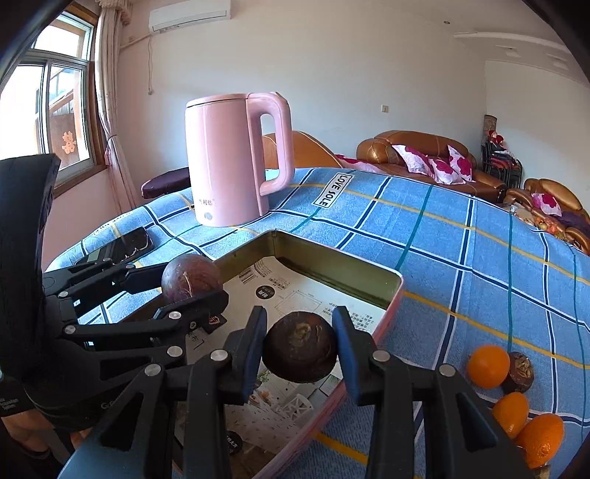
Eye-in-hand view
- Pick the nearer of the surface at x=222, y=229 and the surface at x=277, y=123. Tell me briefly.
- The surface at x=277, y=123, I think.
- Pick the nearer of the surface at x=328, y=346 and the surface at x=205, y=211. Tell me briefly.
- The surface at x=328, y=346, I think.
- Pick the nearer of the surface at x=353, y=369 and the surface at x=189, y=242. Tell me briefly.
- The surface at x=353, y=369, I think.
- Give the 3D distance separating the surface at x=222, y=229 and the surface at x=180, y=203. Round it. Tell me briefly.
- I get 15 cm.
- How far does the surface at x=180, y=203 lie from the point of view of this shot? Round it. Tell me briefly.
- I'd say 41 cm.
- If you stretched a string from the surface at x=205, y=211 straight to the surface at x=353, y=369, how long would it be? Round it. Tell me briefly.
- Roughly 35 cm in a straight line.
